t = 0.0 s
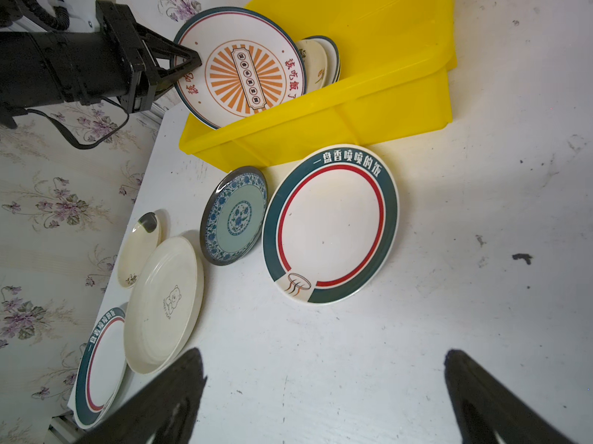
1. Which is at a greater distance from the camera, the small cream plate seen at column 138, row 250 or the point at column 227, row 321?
The small cream plate seen at column 138, row 250.
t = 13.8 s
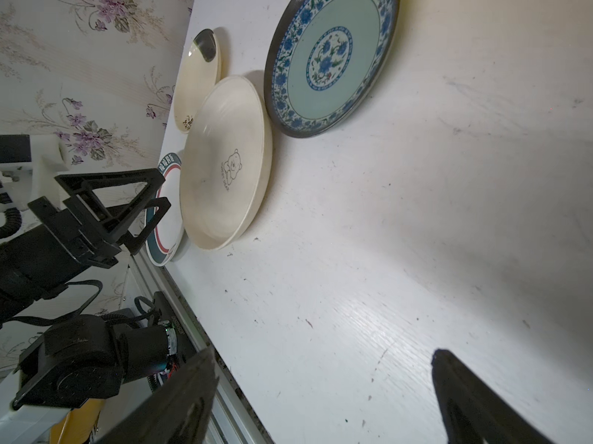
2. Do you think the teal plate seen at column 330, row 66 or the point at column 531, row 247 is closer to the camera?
The point at column 531, row 247.
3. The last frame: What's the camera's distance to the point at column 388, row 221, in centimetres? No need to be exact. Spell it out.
Seventeen centimetres.
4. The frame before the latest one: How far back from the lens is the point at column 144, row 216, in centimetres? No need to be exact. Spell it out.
Fifty-nine centimetres.
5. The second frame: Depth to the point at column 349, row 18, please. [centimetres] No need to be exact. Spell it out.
Twenty-one centimetres.
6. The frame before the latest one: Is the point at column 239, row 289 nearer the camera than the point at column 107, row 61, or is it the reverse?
The point at column 107, row 61.
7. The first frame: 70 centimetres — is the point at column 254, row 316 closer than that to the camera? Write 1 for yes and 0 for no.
1
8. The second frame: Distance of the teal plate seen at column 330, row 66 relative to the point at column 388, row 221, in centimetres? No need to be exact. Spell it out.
Fifteen centimetres.
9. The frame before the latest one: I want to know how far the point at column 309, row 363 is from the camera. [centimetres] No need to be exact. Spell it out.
Twenty-six centimetres.
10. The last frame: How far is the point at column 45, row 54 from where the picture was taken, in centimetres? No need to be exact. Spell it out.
Forty-six centimetres.
